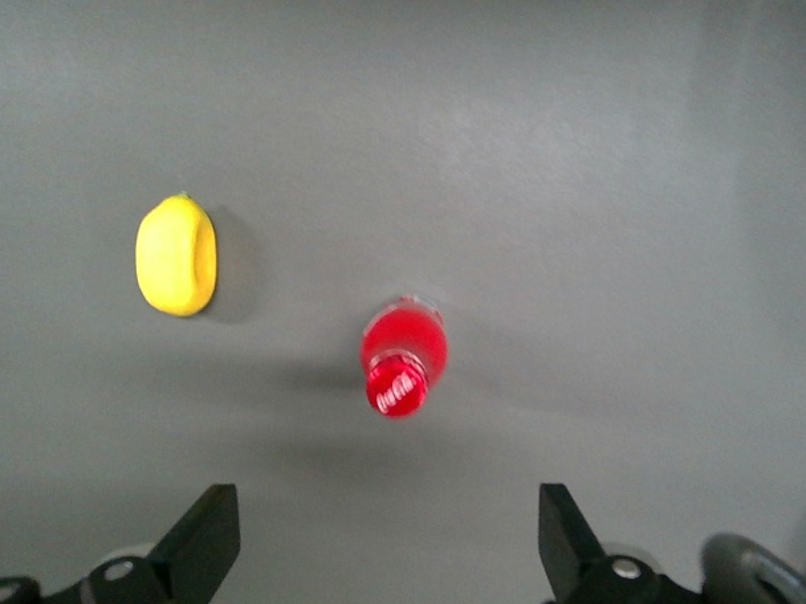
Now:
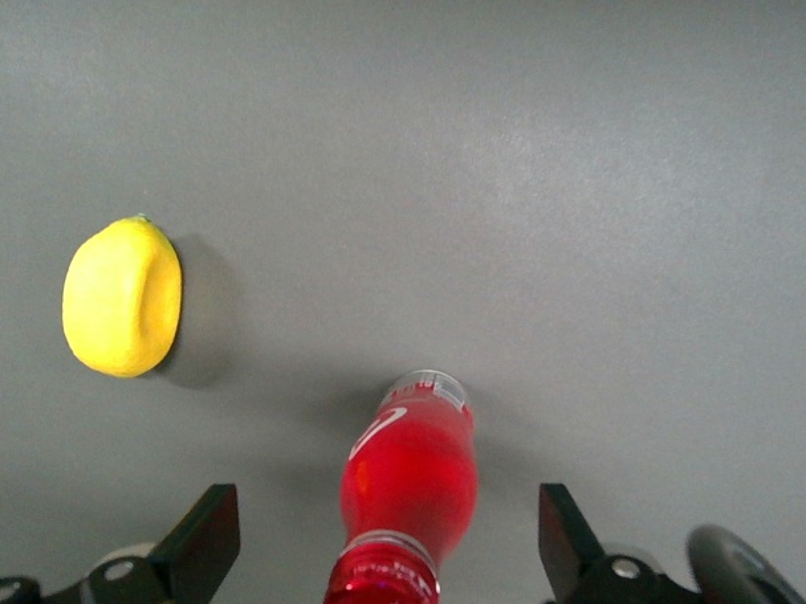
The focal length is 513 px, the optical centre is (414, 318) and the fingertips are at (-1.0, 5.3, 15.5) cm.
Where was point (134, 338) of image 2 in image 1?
[192, 284]
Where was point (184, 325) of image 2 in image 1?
[220, 275]
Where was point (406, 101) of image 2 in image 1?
[373, 92]
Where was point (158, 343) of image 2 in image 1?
[205, 288]
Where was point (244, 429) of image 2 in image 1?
[273, 352]
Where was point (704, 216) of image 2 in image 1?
[596, 162]
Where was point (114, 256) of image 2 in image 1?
[171, 224]
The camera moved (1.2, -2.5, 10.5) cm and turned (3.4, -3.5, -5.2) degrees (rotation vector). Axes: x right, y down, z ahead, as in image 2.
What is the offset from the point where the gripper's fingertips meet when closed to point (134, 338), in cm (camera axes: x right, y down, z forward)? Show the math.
In image 1: (192, 284)
Lens distortion: small
Corrected for the turn = (192, 284) rotated by (-3.4, 3.5, 5.2) degrees = (231, 297)
Shift in x = 231 - 134 = 97 px
Pixels from centre = 231 - 414 = -183 px
Depth = (focal length · move right - pixels from centre · move ahead) / shift = (513 · 1.2 - (-183) · 10.5) / 97 = (615.6 - (-1921.5)) / 97 = 2537.1 / 97 = 26.2 cm
Right of the camera = (x - centre x) · depth / focal length = (134 - 414) · 26.2 / 513 = -14.3 cm
Down from the camera = (y - centre y) · depth / focal length = (338 - 318) · 26.2 / 513 = 1.0 cm
Offset = (right, down, depth) - fingertips = (-14.3, 1.0, 26.2) - (-1.0, 5.3, 15.5) = (-13.3, -4.3, 10.7) cm
Between the fingers? no
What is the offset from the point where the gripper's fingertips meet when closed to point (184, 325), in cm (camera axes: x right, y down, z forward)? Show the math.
In image 1: (220, 275)
Lens distortion: small
Corrected for the turn = (220, 275) rotated by (-3.4, 3.5, 5.2) degrees = (259, 291)
Shift in x = 259 - 184 = 75 px
Pixels from centre = 259 - 414 = -155 px
Depth = (focal length · move right - pixels from centre · move ahead) / shift = (513 · 1.2 - (-155) · 10.5) / 75 = (615.6 - (-1627.5)) / 75 = 2243.1 / 75 = 29.9 cm
Right of the camera = (x - centre x) · depth / focal length = (184 - 414) · 29.9 / 513 = -13.4 cm
Down from the camera = (y - centre y) · depth / focal length = (325 - 318) · 29.9 / 513 = 0.4 cm
Offset = (right, down, depth) - fingertips = (-13.4, 0.4, 29.9) - (-1.0, 5.3, 15.5) = (-12.4, -4.9, 14.4) cm
Between the fingers? no
